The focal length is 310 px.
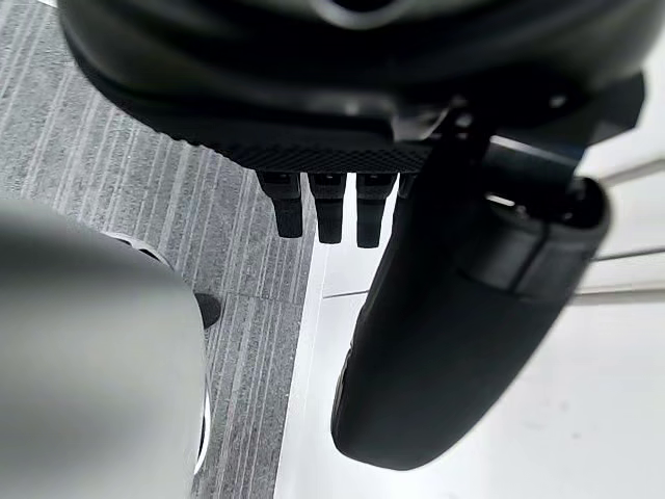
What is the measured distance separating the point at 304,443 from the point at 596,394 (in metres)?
0.46

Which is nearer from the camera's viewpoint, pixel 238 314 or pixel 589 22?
pixel 589 22

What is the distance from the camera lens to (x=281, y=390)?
61.4 cm

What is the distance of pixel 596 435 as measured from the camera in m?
0.16

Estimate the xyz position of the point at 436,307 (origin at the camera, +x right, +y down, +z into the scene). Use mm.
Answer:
(14, 7, 49)

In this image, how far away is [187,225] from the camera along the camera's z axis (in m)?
0.58

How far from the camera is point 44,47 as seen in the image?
512mm

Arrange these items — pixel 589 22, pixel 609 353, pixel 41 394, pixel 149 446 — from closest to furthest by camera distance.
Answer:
pixel 589 22
pixel 41 394
pixel 149 446
pixel 609 353

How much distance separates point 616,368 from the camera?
0.16m

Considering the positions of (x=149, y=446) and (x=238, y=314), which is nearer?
(x=149, y=446)

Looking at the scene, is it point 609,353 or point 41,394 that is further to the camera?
point 609,353

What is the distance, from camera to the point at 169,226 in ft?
1.86

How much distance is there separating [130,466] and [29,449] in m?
0.04

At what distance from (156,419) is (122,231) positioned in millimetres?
511

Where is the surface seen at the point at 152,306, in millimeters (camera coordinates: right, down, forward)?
(-102, 22, 162)

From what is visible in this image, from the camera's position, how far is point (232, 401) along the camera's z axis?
0.58 metres

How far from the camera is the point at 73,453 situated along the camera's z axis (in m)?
0.10

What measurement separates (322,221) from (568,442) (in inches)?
7.26

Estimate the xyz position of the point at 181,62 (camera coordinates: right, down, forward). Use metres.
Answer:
(-0.024, -0.029, 0.045)

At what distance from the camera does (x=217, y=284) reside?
591 millimetres

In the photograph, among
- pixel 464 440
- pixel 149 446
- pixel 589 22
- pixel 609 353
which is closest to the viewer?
pixel 589 22

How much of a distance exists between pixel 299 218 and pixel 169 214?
0.53 meters
